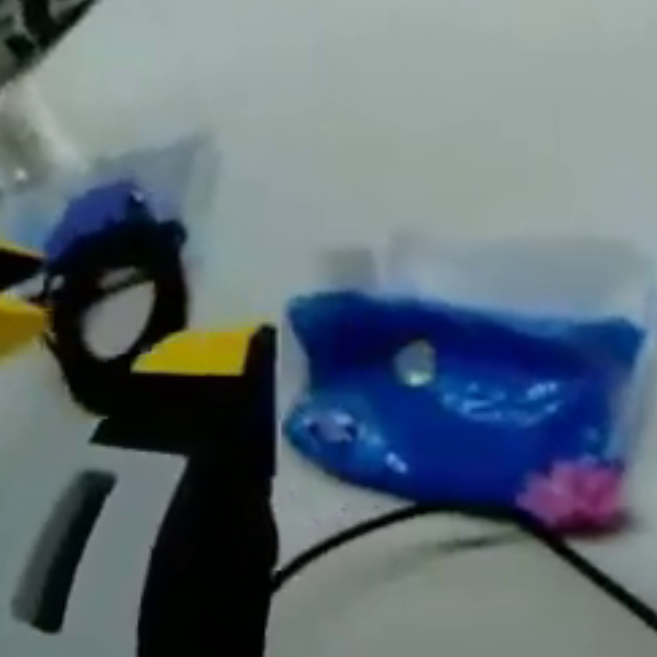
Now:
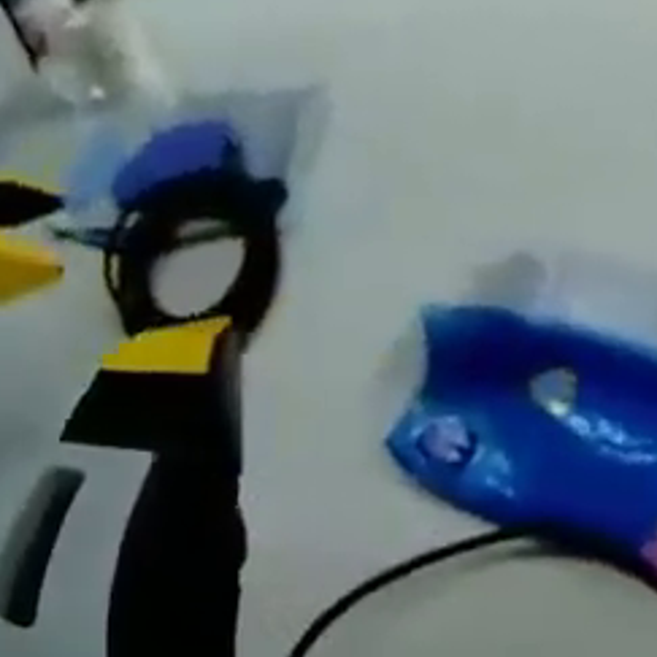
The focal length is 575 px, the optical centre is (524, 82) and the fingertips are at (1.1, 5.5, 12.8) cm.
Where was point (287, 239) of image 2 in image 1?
[191, 274]
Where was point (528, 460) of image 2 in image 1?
[405, 432]
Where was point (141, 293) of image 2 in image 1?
[76, 343]
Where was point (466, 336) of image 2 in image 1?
[329, 322]
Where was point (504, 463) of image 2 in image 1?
[382, 437]
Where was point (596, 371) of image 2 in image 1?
[450, 341]
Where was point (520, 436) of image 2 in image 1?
[395, 411]
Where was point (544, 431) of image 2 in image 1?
[416, 403]
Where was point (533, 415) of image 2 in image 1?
[402, 389]
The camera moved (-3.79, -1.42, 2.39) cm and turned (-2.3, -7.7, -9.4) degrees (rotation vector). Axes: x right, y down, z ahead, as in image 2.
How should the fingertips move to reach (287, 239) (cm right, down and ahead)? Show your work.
In image 1: (191, 274)
Lens distortion: too large to triangulate
Depth by eye ≈ 27.1 cm
Right of the camera ≈ -12.2 cm
Down from the camera ≈ 8.1 cm
From the fingertips = (right, down, depth) − fingertips = (-12.2, 8.1, 27.1) − (1.1, 5.5, 12.8) = (-13.3, 2.6, 14.3) cm
Would the fingertips close on that exact spot? no
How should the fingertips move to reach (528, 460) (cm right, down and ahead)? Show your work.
In image 1: (405, 432)
Lens distortion: too large to triangulate
Depth by eye ≈ 15.6 cm
Right of the camera ≈ 0.1 cm
Down from the camera ≈ 12.2 cm
From the fingertips = (right, down, depth) − fingertips = (0.1, 12.2, 15.6) − (1.1, 5.5, 12.8) = (-1.0, 6.7, 2.8) cm
Would the fingertips close on that exact spot? no
